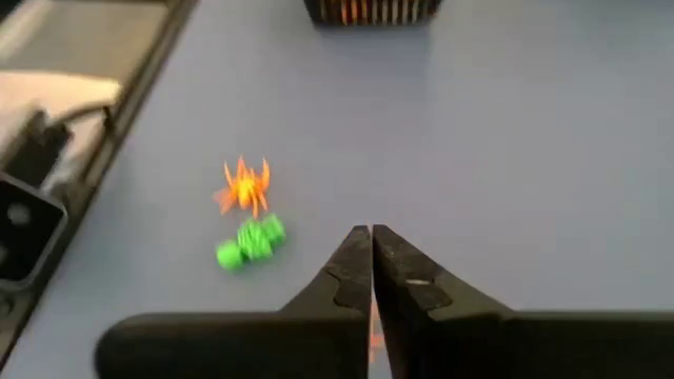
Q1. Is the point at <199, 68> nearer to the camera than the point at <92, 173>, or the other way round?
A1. The point at <92, 173>

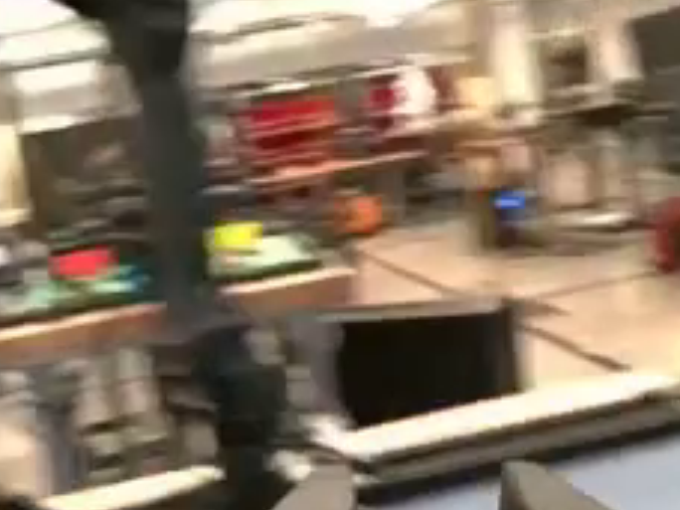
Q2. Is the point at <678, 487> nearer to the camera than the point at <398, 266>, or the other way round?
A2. The point at <678, 487>

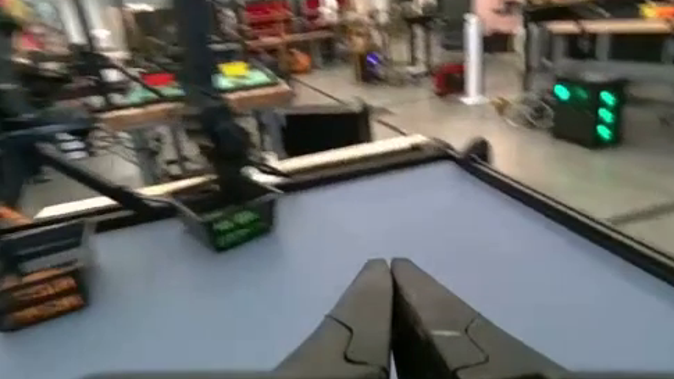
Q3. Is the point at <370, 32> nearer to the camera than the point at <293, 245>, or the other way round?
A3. The point at <293, 245>

